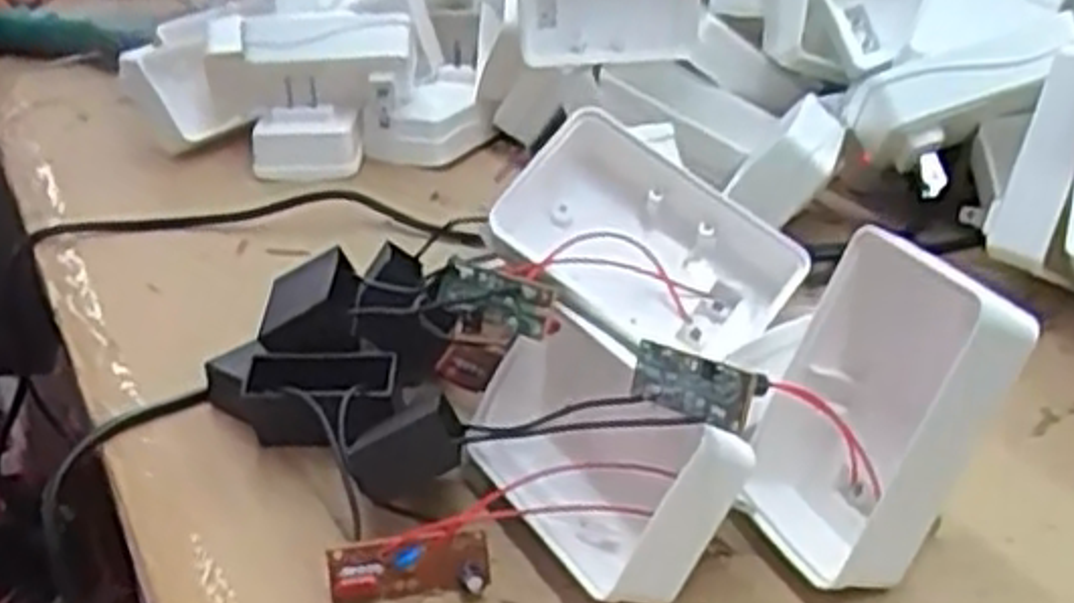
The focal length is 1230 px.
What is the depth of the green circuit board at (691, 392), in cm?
32.0
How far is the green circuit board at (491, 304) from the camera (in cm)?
37.4
